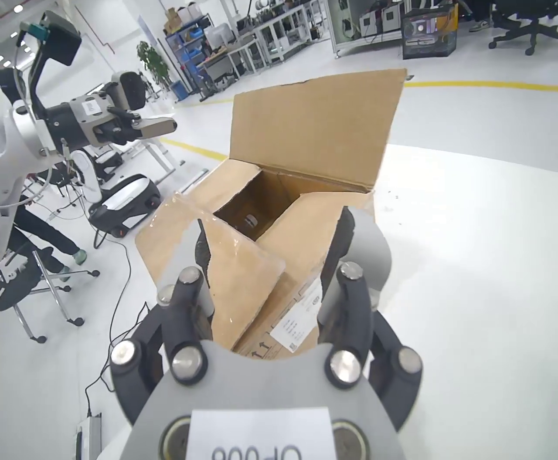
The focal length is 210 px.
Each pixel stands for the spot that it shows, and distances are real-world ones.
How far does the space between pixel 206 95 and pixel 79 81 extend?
3.195 m

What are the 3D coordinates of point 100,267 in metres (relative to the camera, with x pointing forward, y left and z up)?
(1.802, 1.533, -0.430)

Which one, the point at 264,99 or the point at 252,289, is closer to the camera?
the point at 252,289

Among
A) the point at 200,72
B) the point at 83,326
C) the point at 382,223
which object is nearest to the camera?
the point at 382,223

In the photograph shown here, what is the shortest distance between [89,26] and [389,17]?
6.467m

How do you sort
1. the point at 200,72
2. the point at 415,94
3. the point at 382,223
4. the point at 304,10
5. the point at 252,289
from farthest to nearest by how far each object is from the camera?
the point at 200,72, the point at 304,10, the point at 415,94, the point at 382,223, the point at 252,289

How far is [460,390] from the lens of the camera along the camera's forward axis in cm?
19.9

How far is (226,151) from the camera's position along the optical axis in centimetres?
237.4

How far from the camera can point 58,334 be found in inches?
56.36

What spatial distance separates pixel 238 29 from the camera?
409.8 centimetres

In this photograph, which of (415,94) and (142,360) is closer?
(142,360)

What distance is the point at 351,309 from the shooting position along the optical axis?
0.232 feet

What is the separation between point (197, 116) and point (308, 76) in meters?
2.251

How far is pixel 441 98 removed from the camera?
58.81 inches

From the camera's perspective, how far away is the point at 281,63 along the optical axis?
4063mm

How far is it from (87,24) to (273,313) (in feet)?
25.067

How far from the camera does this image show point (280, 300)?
0.186 meters

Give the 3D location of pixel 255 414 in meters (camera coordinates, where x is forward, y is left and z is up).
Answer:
(0.046, 0.004, -0.045)

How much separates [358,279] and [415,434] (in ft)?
0.853

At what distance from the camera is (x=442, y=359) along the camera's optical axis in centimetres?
22.3

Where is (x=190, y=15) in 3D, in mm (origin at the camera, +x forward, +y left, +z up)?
(4118, 1713, 4290)

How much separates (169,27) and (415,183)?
20.127 ft

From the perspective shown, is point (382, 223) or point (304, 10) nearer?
point (382, 223)
